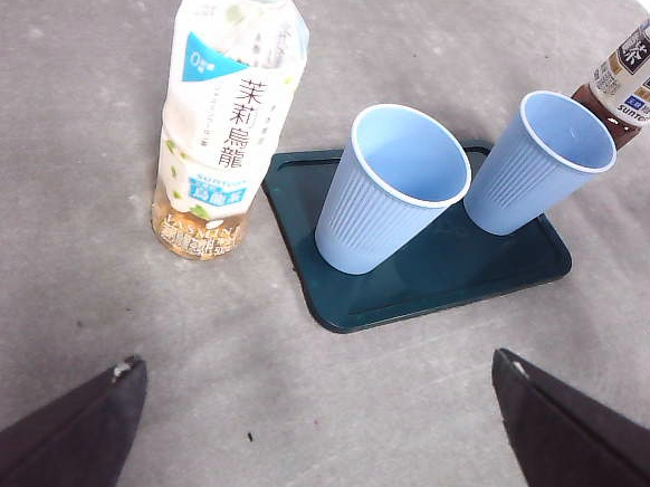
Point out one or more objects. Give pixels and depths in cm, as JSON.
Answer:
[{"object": "jasmine bottle", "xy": [223, 122], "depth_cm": 25.0}]

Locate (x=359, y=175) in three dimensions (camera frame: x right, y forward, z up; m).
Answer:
(0.021, 0.312, 0.042)

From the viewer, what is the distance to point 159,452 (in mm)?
288

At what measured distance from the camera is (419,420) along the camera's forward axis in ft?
1.159

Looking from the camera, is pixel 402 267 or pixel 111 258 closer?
pixel 111 258

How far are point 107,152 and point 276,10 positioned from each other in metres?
0.215

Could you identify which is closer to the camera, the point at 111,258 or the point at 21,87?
the point at 111,258

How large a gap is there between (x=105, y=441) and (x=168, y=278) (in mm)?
252

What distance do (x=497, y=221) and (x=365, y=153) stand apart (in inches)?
6.44

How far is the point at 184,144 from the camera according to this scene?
0.888 feet

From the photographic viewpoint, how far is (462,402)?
373 millimetres

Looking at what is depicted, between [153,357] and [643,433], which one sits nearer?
[643,433]

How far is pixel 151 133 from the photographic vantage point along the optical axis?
40.8 cm

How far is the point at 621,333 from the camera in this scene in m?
0.467

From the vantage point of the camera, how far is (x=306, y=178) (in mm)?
435

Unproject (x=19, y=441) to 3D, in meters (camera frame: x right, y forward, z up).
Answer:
(-0.050, 0.083, -0.033)

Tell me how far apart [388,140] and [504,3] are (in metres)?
0.531

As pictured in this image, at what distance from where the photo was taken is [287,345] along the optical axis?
0.350 meters
